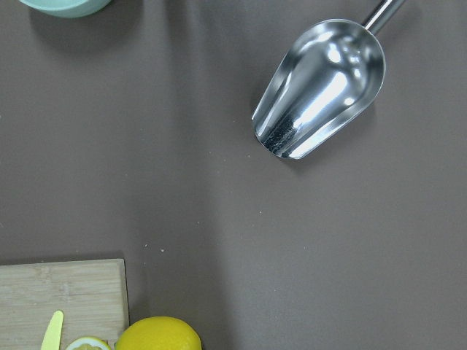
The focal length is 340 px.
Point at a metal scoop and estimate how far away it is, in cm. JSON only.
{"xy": [320, 88], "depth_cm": 34.8}
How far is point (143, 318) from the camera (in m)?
0.382
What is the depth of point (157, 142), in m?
0.383
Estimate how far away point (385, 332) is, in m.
0.366
